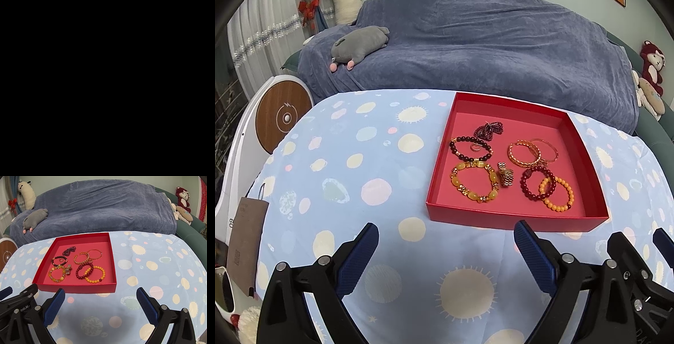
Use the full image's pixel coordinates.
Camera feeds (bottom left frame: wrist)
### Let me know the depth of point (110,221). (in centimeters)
80.4 centimeters.

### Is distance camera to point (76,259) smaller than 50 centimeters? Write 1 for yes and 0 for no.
1

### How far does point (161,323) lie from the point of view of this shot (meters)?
0.040 meters.

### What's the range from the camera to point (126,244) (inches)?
14.8 inches.

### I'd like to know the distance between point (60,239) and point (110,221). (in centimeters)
59.1 centimeters.

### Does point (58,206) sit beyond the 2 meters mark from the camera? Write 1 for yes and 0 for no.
0

